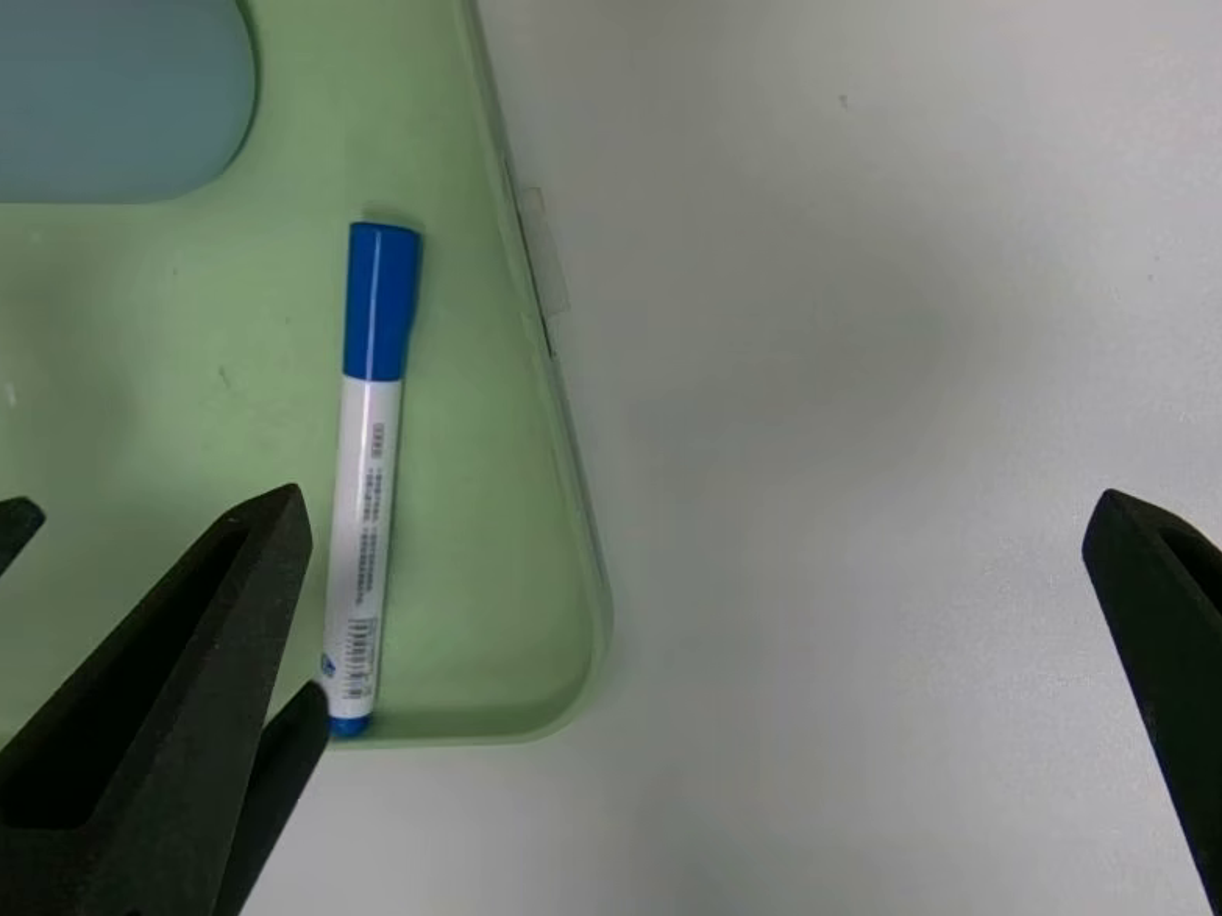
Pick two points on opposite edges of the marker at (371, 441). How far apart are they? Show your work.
Actual size ≈ 14.4 cm
Edges: (352, 735), (386, 226)
Size in the image = √((386 - 352)² + (735 - 226)²) = 510 px
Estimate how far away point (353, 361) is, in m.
0.260
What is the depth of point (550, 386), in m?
0.253
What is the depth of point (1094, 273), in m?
0.207
